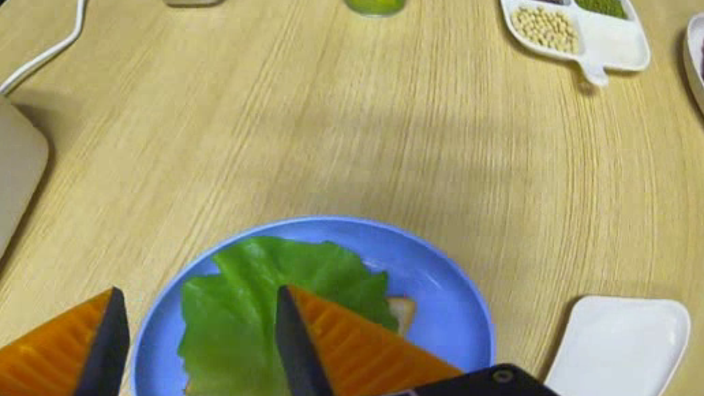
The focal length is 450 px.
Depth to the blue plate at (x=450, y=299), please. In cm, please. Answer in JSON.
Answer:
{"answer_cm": 25.9}
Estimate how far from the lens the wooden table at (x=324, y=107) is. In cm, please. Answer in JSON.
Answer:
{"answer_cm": 35.1}
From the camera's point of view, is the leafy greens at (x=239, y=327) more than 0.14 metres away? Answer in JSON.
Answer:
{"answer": true}
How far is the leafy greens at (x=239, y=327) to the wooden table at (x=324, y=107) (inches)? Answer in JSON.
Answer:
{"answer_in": 8.0}
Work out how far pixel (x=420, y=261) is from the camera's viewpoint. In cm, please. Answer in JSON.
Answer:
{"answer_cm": 26.5}
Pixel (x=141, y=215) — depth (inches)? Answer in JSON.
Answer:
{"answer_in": 12.0}
